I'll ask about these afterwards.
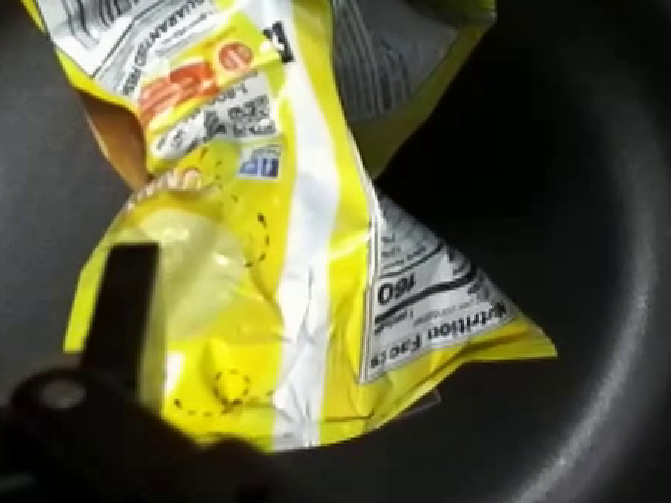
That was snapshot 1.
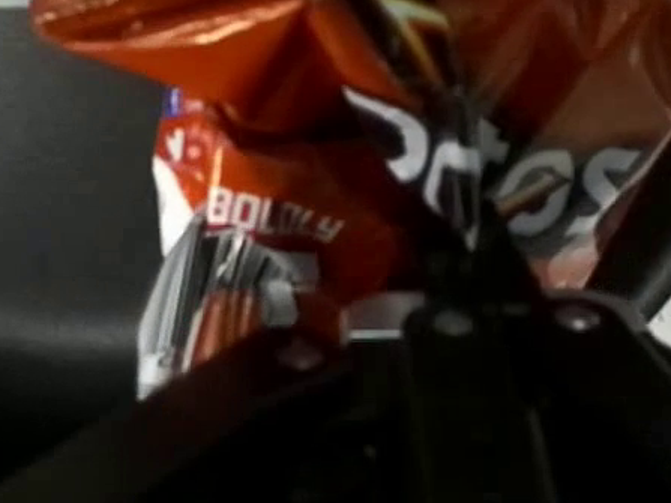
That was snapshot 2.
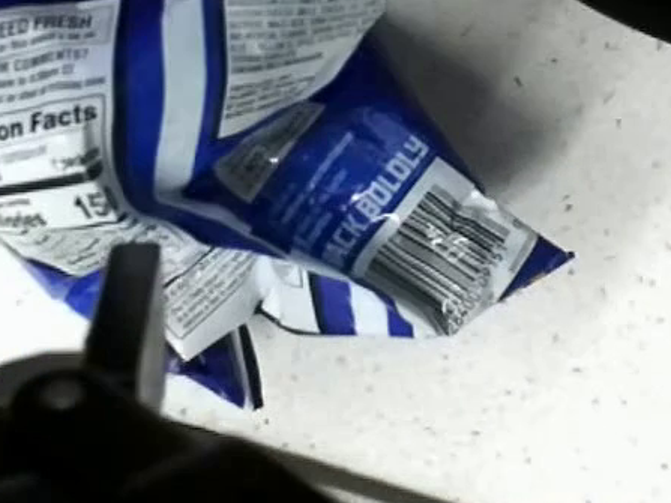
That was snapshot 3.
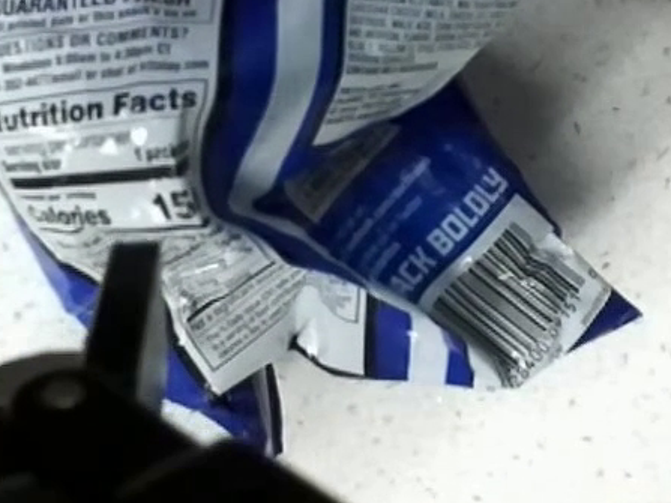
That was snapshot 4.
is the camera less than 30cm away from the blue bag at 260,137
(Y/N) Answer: Y.
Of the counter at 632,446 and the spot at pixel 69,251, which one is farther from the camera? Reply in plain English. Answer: I think the counter at 632,446.
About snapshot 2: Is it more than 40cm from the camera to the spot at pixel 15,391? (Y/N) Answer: N.
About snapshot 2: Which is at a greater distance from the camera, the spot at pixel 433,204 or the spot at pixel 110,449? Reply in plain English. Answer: Probably the spot at pixel 433,204.
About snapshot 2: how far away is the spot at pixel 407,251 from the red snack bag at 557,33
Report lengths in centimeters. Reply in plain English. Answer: The distance is about 3.7cm.
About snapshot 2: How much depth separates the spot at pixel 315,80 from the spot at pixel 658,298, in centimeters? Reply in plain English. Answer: Estimated 7.1cm.
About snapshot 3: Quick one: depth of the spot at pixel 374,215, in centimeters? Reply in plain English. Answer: 25.6cm.
